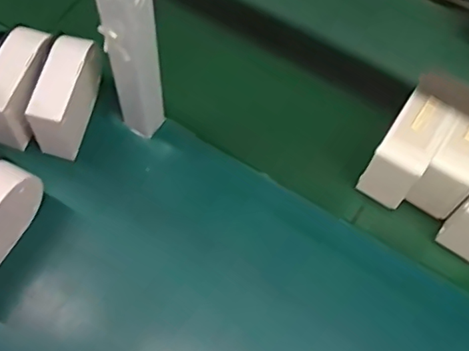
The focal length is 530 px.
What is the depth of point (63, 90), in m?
0.62
